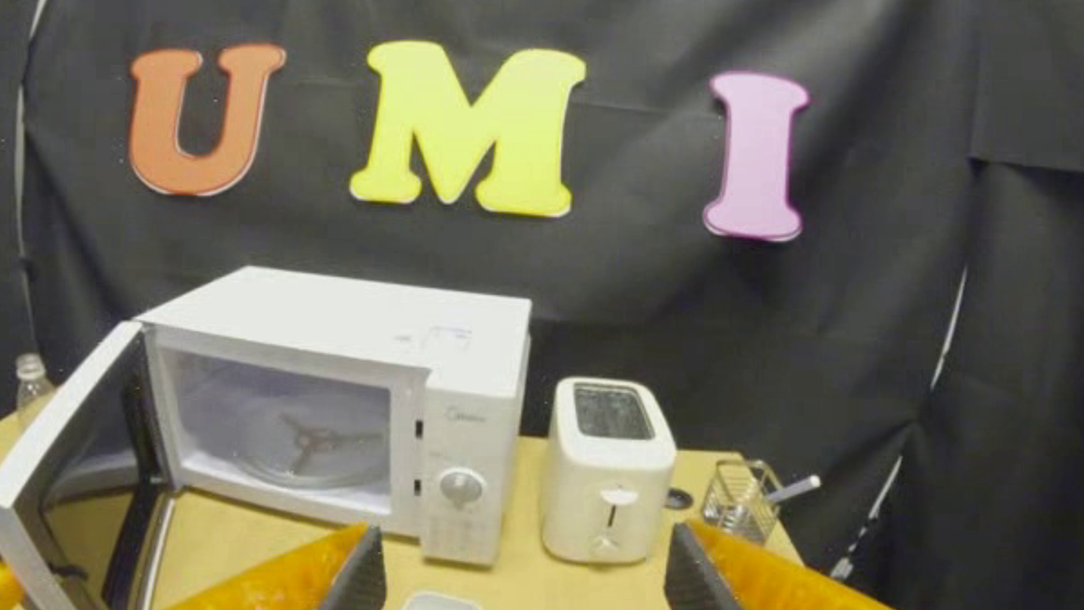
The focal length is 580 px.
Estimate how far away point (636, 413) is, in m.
0.670
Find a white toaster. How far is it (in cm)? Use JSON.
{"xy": [605, 469], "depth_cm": 55.4}
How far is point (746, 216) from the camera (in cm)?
87.4
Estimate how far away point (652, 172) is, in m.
0.881
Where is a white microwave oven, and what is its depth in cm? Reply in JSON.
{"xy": [429, 341], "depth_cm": 57.3}
